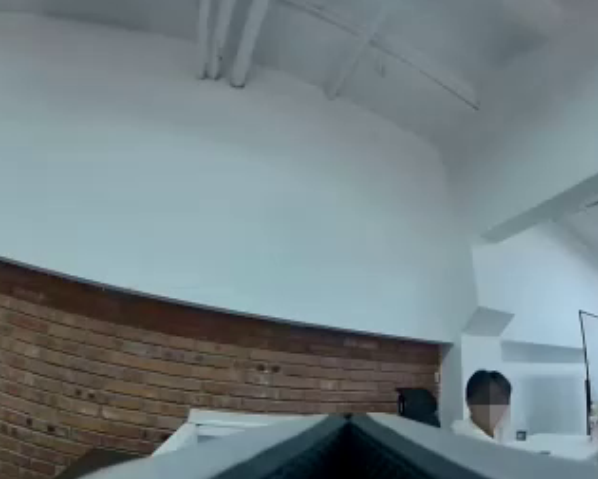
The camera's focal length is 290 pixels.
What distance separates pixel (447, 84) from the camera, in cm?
Approx. 182.7 centimetres.
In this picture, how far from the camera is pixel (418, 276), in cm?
Approx. 162.5 centimetres.
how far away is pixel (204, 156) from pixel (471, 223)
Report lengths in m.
Approx. 1.719 metres.
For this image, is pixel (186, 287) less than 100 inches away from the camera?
Yep.
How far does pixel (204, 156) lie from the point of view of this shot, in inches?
Approx. 58.7 inches.
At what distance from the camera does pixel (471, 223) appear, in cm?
Approx. 175.4 centimetres.
